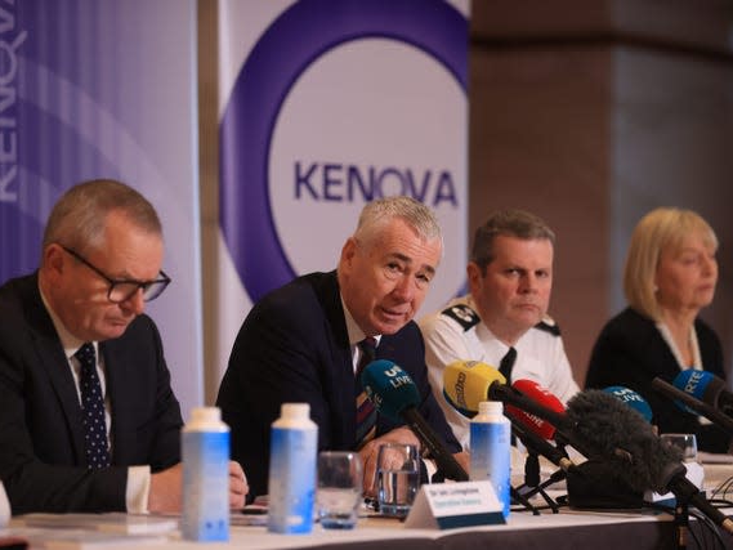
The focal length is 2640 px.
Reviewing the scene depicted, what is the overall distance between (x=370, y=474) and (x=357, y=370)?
698mm

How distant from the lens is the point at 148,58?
9.43m

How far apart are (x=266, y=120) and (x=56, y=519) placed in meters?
5.48

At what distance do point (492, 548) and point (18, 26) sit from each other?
4.38m

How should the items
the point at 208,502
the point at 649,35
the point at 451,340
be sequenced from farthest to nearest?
the point at 649,35, the point at 451,340, the point at 208,502

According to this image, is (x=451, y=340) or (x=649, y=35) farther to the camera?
(x=649, y=35)

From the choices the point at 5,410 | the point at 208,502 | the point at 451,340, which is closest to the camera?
the point at 208,502

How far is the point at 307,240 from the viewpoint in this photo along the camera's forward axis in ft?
33.3

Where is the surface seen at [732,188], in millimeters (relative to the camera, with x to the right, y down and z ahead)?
(2389, -564, 17245)

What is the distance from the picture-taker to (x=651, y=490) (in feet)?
18.6

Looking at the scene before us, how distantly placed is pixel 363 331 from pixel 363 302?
0.14 metres

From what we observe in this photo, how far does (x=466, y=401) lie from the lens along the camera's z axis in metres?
5.75

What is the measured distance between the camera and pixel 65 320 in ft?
18.1

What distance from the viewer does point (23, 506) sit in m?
5.08

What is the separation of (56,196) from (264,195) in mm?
1157

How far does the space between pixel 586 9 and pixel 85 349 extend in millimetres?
10528

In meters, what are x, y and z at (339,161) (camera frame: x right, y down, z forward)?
(-0.11, -0.44, 10.33)

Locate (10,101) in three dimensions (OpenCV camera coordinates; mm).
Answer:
(-1186, -580, 8822)

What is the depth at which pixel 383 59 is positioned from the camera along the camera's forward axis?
34.7 feet

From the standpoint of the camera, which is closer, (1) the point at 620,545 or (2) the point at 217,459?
(2) the point at 217,459

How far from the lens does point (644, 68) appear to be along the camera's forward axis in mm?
16305

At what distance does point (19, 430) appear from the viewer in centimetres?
529

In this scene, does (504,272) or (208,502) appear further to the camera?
(504,272)
